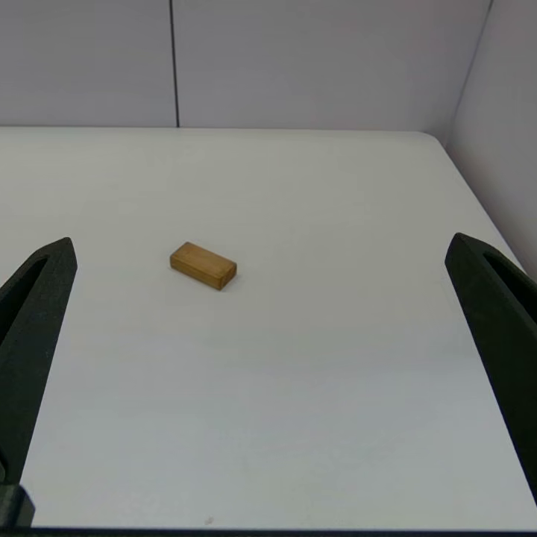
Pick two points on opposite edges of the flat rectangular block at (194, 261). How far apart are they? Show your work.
Actual span ≈ 6.2 cm
Edges: (173, 252), (232, 278)
Span in the image = √((232 − 173)² + (278 − 252)²) = 64 px
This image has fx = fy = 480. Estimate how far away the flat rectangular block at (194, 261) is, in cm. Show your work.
Distance from the camera = focal length × actual span / span in the image = 480 × 6.2 / 64 = 46.5 cm
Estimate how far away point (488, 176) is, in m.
0.592
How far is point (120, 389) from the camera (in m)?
0.357
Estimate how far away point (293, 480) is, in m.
0.303
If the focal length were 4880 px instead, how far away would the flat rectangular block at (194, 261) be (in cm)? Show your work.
Distance from the camera = focal length × actual span / span in the image = 4880 × 6.2 / 64 = 472.8 cm
